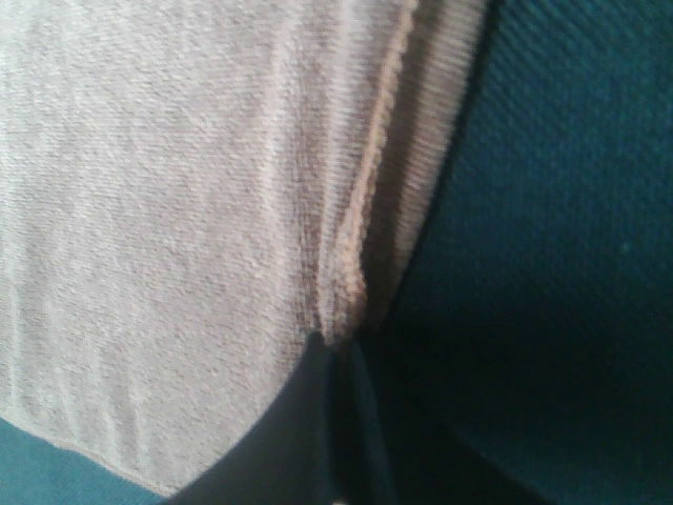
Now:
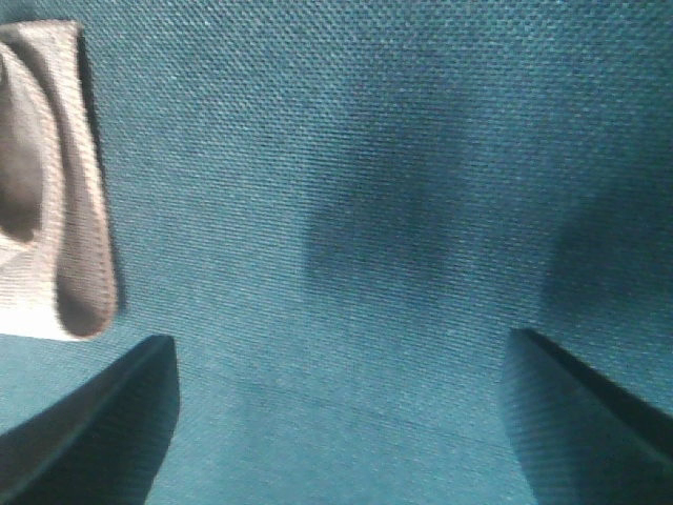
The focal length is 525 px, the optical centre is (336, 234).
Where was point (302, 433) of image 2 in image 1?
hidden
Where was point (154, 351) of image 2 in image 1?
on the gripper
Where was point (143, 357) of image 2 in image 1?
on the gripper
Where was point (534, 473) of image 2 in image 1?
on the gripper
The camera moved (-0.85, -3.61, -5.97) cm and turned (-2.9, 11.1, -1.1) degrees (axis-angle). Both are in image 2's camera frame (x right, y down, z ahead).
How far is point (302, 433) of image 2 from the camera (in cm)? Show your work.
Same point in image 1: hidden, so can't triangulate
Estimated depth ≈ 18.5 cm
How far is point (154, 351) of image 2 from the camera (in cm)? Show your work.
Same point in image 1: it moves with the camera, so can't triangulate
Estimated depth ≈ 10.5 cm
